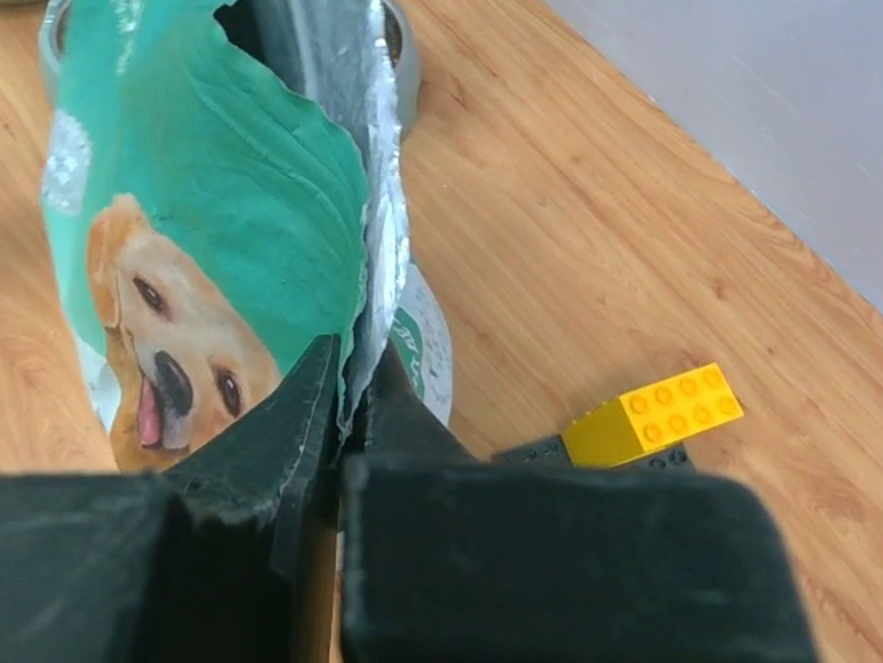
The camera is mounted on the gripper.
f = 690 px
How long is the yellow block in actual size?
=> 10.7 centimeters.
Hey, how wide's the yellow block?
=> 3.3 centimeters.
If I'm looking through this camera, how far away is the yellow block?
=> 36.7 centimeters.
